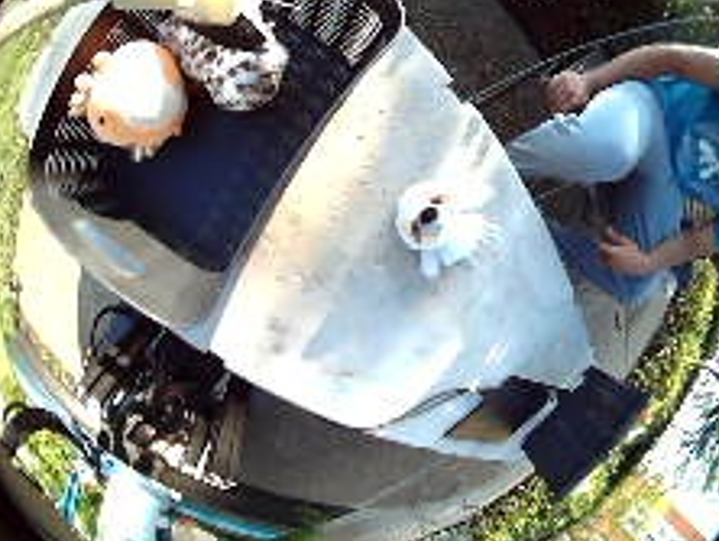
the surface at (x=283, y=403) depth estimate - 108.6 centimetres
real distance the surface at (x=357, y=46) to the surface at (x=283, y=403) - 130.5 centimetres
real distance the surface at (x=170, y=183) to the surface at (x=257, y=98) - 17.0 centimetres
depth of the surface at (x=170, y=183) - 26.2 centimetres
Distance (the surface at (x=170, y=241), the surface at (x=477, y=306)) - 51.4 centimetres
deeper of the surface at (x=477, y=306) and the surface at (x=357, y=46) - the surface at (x=477, y=306)
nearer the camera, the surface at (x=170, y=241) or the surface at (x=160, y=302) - the surface at (x=160, y=302)
